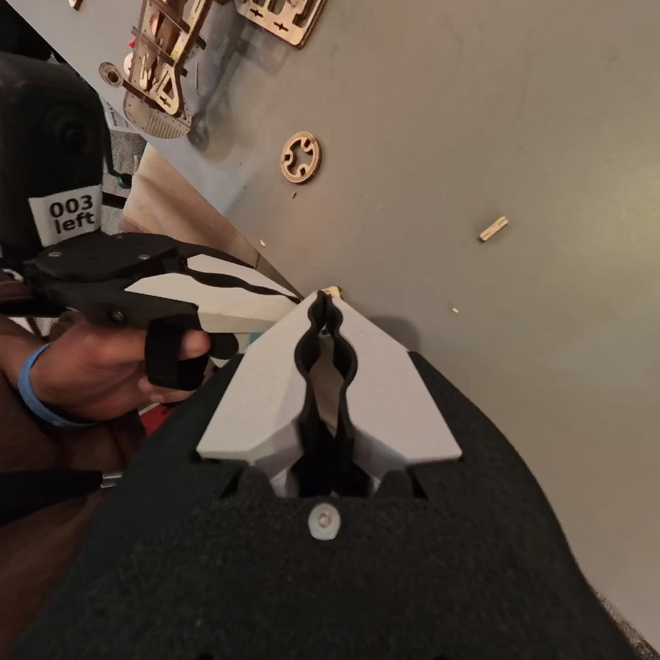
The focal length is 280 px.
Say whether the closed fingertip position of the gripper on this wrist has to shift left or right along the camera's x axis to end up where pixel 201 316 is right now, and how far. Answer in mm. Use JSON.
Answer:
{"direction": "left", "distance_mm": 63}

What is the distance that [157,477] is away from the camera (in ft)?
0.197

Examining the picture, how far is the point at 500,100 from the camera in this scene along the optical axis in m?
0.110

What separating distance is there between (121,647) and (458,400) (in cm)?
7.9

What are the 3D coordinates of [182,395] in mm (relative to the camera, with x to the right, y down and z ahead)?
(-109, 48, 205)

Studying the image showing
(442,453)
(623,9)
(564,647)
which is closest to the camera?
(564,647)

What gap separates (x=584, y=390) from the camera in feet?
0.350

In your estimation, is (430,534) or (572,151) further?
(572,151)

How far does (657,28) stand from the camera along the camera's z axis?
0.088m

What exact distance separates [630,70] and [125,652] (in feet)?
0.621

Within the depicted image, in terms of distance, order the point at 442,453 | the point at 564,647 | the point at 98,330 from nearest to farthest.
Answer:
the point at 564,647
the point at 442,453
the point at 98,330

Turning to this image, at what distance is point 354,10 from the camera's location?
0.434 feet

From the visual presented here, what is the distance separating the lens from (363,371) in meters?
0.088

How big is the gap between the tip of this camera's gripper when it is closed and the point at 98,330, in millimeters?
131

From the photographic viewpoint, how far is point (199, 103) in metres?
0.187

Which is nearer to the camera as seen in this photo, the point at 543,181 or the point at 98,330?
the point at 543,181

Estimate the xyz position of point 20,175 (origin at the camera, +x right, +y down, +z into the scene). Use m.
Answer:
(-0.143, -0.071, 0.128)

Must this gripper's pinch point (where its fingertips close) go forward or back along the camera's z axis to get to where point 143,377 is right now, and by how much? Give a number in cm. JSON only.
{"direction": "forward", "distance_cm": 4.3}

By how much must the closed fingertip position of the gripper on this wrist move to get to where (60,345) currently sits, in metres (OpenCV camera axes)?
(-0.160, 0.025, 0.013)

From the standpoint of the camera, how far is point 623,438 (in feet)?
0.337

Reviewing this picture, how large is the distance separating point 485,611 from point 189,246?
0.217 m

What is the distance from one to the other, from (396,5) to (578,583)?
0.663 feet

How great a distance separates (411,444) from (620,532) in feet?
0.364

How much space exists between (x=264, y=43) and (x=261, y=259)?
0.392 feet

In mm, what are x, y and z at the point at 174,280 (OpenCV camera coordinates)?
(-86, -27, 153)

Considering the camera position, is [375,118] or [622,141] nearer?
[622,141]

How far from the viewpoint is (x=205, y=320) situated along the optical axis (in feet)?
0.457
